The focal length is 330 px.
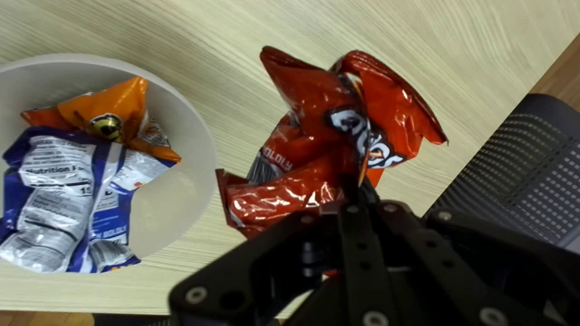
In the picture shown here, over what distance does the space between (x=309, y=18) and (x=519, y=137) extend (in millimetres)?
728

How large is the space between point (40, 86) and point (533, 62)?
2.158ft

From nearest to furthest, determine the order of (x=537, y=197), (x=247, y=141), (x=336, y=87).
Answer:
1. (x=336, y=87)
2. (x=247, y=141)
3. (x=537, y=197)

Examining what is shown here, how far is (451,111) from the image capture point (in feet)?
1.720

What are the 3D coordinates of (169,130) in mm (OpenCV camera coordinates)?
(-121, -33, 328)

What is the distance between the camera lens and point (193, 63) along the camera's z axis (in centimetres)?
33.5

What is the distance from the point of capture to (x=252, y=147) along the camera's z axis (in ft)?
1.354

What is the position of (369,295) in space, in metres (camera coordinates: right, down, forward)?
(0.018, 0.031, 0.077)

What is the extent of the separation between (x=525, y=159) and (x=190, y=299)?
956mm

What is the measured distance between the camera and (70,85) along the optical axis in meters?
0.284

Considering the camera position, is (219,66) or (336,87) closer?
(336,87)

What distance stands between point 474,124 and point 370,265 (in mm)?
563

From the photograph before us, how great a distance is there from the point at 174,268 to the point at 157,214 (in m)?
0.167

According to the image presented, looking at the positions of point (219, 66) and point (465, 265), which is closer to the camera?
point (465, 265)

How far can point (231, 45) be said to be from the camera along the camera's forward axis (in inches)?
13.31

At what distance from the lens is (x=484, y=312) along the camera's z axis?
0.234ft

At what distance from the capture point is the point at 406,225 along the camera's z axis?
4.57 inches

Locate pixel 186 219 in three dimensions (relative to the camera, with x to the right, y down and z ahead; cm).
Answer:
(-11.0, 5.8, 34.4)

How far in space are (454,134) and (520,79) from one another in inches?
5.36

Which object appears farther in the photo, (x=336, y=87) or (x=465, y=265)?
(x=336, y=87)

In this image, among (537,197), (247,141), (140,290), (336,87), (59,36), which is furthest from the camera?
(537,197)

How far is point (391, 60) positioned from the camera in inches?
16.72

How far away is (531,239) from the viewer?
4.25 inches
